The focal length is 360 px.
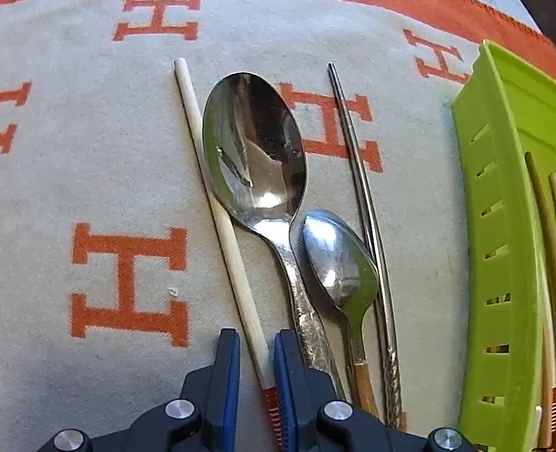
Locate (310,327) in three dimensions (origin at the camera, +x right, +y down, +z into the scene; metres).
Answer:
(0.012, 0.037, 0.129)

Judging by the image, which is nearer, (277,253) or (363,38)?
(277,253)

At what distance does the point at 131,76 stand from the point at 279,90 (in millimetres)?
73

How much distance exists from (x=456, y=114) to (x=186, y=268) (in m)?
0.166

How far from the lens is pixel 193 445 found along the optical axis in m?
0.066

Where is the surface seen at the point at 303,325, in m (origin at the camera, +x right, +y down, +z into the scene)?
(0.010, 0.037, 0.128)

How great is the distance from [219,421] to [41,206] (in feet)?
0.381

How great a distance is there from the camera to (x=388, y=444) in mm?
64

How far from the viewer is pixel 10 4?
0.164 metres

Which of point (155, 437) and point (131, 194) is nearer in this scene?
point (155, 437)

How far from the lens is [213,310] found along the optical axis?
0.128 meters

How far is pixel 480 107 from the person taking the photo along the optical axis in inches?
6.05

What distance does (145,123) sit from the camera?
147 millimetres

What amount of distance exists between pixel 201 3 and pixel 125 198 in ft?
0.431

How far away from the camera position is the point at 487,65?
0.471 feet

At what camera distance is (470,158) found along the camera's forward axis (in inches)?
6.43

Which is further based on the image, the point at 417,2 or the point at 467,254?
the point at 417,2

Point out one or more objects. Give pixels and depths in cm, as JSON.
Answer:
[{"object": "large metal spoon", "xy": [258, 147], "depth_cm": 13.1}, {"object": "small spoon", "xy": [341, 267], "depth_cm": 13.6}, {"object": "green tray", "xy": [491, 230], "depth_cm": 14.0}]
